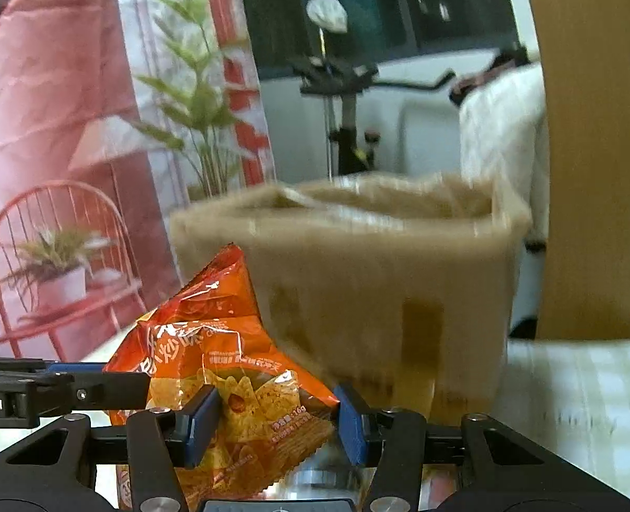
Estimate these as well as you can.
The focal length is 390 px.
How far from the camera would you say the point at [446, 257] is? 24.9cm
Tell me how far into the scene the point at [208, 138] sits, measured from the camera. 114.8cm
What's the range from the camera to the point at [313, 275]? 30.1cm
